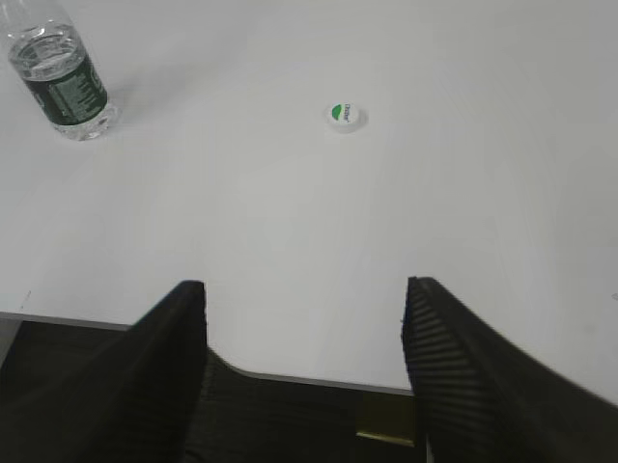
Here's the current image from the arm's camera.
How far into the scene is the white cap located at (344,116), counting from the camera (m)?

It's roughly 0.453 meters from the lens.

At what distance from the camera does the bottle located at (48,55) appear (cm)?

The depth is 38.9 centimeters.

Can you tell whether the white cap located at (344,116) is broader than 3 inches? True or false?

False

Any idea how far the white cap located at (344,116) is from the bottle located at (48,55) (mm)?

Best guess: 256 millimeters.

